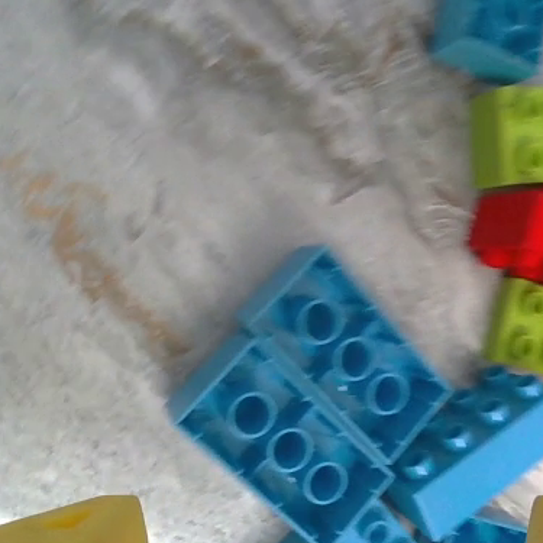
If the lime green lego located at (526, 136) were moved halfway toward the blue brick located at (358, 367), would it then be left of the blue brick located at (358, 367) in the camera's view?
No.
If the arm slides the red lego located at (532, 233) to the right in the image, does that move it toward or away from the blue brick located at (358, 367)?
Away from.
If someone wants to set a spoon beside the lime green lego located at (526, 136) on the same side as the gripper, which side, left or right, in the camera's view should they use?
Left.
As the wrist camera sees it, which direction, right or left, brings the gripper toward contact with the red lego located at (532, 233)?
Right.
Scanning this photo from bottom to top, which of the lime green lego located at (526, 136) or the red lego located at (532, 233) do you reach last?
The lime green lego.
